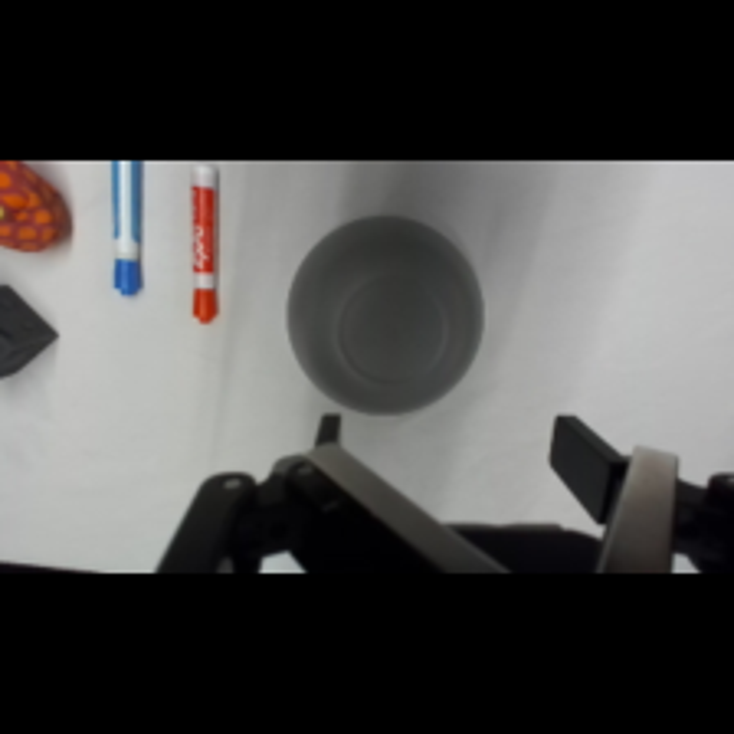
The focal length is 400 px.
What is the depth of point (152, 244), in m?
0.329
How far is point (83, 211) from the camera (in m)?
0.319
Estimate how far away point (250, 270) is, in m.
0.340
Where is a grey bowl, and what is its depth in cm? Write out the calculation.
Position in the image: (385, 316)
Edge pixels: (316, 247), (455, 386)
Span in the image = √((455 − 316)² + (386 − 247)²) = 197 px
Physical span ≈ 16.0 cm
Depth = focal length × physical span ÷ span in the image = 400 × 16.0 ÷ 197 = 32.5 cm
